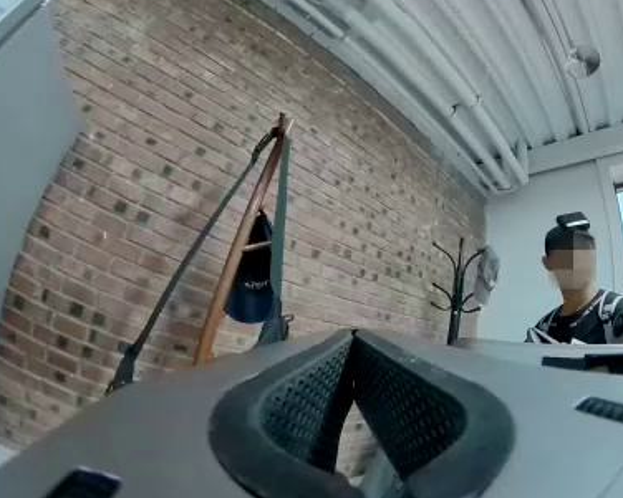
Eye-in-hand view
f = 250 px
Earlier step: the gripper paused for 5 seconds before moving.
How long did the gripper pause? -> The gripper paused for 5 seconds.
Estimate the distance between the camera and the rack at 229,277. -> Roughly 0.598 m
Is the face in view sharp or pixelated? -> Pixelated
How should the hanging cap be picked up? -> Grip the brim gently and lift it off
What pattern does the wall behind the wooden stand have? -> It has rows of bricks in mixed brown tones with some darker ones.
